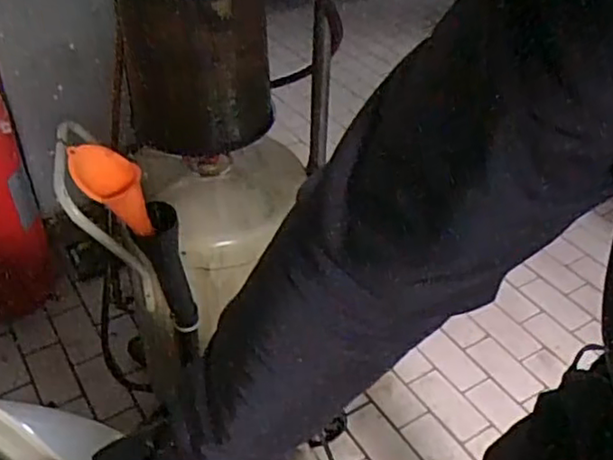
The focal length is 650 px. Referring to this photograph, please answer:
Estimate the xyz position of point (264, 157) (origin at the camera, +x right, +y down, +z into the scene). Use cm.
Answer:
(-7.6, -13.2, 118.3)

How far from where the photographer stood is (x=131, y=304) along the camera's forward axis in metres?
1.559

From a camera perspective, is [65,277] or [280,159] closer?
[280,159]

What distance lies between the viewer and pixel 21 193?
1633 millimetres

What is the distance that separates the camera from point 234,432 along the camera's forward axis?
38.7 centimetres

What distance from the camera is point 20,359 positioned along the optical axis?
174.1 cm

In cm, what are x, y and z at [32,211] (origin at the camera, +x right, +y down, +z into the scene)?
(-73.5, -5.0, 169.7)

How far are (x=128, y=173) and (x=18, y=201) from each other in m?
0.858

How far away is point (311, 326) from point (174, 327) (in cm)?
85.4

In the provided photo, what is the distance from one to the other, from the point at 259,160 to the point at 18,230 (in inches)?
34.93

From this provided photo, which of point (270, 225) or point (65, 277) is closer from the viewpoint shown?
point (270, 225)

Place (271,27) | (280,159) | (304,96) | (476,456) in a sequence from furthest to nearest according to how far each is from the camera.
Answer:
(304,96) → (476,456) → (280,159) → (271,27)

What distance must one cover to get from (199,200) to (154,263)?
0.442ft

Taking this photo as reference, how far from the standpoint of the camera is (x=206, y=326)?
1158mm

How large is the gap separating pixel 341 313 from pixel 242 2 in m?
0.732

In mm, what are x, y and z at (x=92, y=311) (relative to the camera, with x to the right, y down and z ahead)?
(-631, 241, 1876)

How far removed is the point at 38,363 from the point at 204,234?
0.966 m

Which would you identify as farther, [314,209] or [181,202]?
[181,202]

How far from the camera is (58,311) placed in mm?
1884

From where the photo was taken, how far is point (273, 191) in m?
1.198

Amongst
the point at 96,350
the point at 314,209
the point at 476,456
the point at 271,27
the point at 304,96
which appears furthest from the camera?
the point at 304,96

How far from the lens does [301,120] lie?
261.5 cm

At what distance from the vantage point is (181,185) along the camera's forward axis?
1.168 metres
